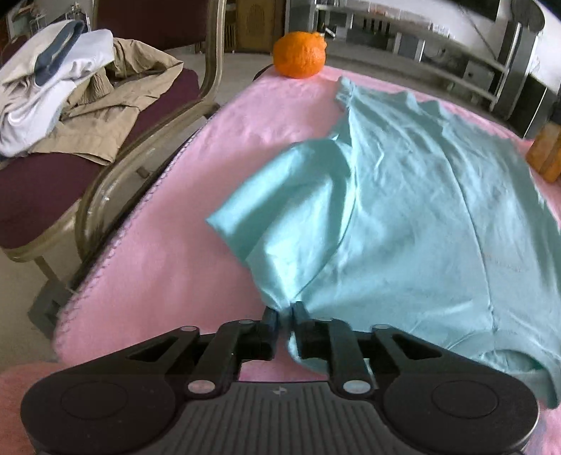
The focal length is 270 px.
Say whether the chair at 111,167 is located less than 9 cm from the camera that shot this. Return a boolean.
false
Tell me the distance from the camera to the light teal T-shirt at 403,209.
about 22.1 cm
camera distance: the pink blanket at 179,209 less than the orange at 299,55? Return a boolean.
true
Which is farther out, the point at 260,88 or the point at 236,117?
the point at 260,88
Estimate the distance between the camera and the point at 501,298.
about 16.4 cm
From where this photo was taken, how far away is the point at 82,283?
about 16.5 cm
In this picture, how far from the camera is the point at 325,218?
about 20.1 cm
